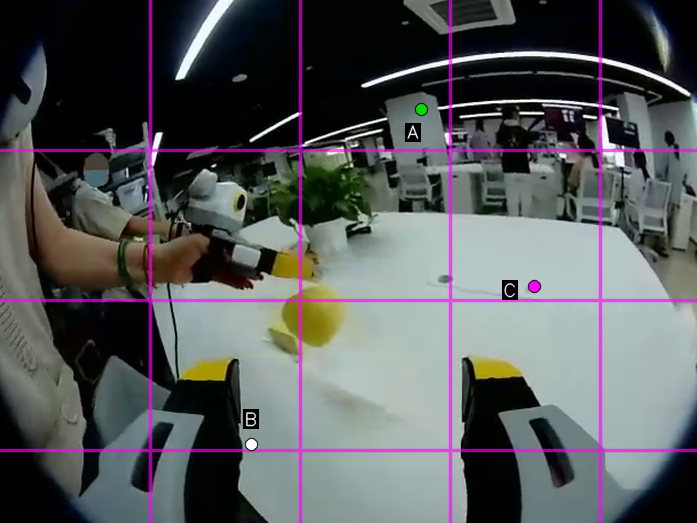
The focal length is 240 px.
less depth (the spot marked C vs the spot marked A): The spot marked C
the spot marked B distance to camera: 25.6 cm
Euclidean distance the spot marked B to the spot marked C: 63.4 cm
